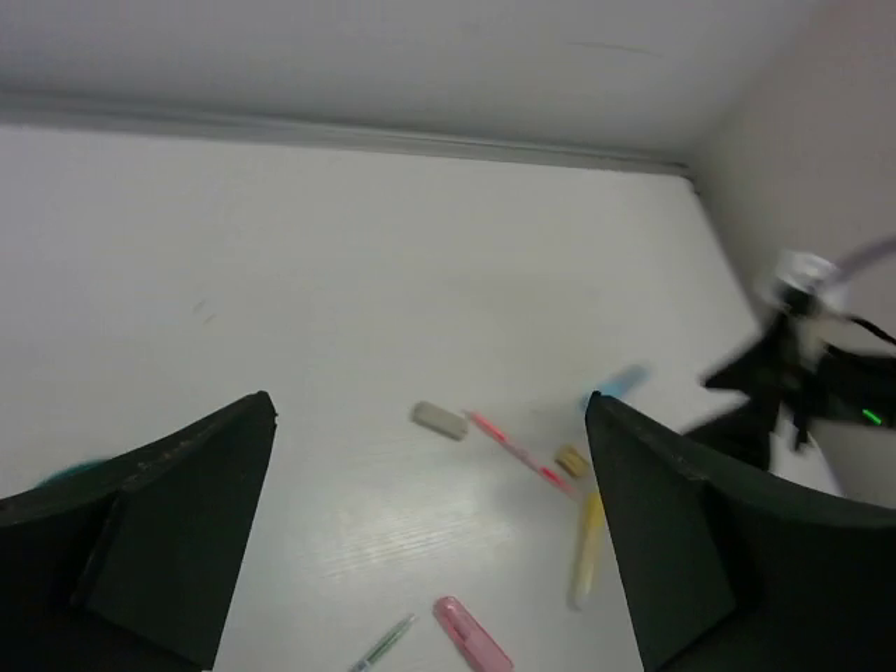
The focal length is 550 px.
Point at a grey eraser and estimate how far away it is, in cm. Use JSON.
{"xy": [427, 413], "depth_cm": 54.6}
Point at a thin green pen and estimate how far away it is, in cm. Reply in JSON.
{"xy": [402, 626], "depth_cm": 46.0}
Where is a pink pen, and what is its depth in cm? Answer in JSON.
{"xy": [465, 630], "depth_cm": 46.9}
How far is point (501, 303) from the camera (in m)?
0.64
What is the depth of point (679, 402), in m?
0.66
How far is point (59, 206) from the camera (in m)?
0.51
